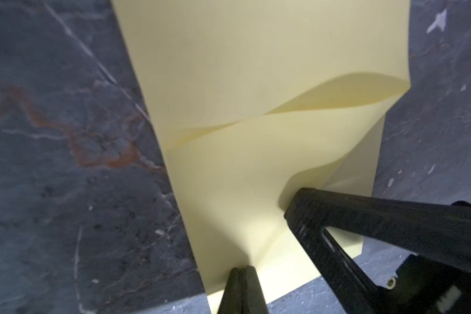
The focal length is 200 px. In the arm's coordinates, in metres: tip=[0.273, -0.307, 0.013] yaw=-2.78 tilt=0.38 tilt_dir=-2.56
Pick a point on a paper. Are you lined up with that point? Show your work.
Paper: at (271, 82)
Spot straight below the gripper: (238, 277)
Gap right in the image ~ 0.011 m
Gap up in the image ~ 0.082 m
Image right, in the arm's axes = (cos(yaw), sin(yaw)) = (cos(-2.78), sin(-2.78)) = (-0.935, -0.354)
Image up, in the arm's axes = (-sin(yaw), cos(yaw)) = (0.354, -0.935)
Move = gap right * image right + gap up * image up = 0.011 * (-0.935, -0.354) + 0.082 * (0.354, -0.935) = (0.019, -0.081) m
Target = tip + move = (0.273, -0.307) + (0.019, -0.081) = (0.292, -0.388) m
Distance to move = sqrt(0.019**2 + (-0.081)**2) = 0.083 m
Lined up (within 0.02 m)? 0.083 >= 0.02, so no
